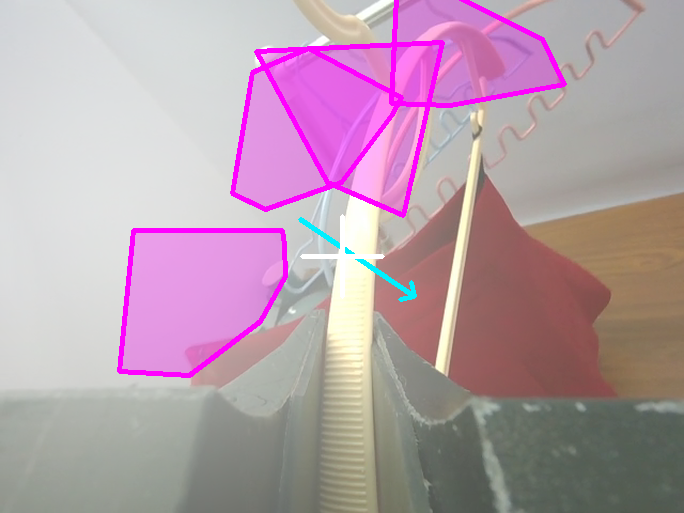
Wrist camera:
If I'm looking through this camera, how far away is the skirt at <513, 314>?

Approximately 35.6 centimetres

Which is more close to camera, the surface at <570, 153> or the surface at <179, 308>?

The surface at <570, 153>

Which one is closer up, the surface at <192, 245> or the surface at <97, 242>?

The surface at <97, 242>

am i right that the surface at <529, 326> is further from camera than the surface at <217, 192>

No

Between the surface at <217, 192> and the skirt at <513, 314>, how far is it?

Approximately 91.3 centimetres

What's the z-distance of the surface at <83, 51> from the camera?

Approximately 87.5 centimetres

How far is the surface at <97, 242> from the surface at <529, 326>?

Approximately 83.1 centimetres

